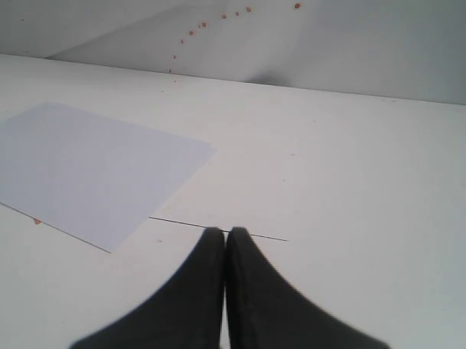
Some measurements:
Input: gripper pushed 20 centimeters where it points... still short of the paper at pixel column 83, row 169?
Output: Yes.
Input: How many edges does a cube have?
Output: Twelve edges
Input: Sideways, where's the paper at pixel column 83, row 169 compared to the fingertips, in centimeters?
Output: 16.0 left
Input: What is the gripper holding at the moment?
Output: The gripper doesn't appear to be holding anything.
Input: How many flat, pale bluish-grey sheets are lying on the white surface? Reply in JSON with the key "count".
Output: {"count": 1}
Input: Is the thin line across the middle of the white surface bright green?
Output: No, the thin line is dark, not bright green.
